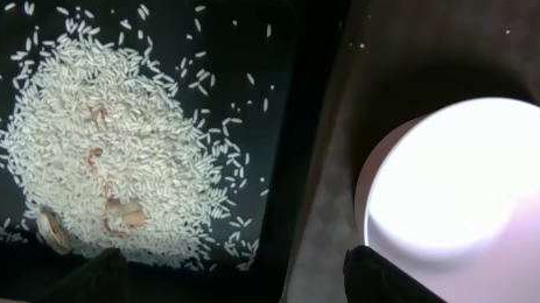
Operator: Horizontal alignment with the white bowl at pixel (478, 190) requires moving which way, left or right? Answer in a sentence.
Robot: The answer is right.
Operator: find the forward offset of the white bowl from the fingertips along the tool axis
Tell me briefly.
Robot: 118mm more.
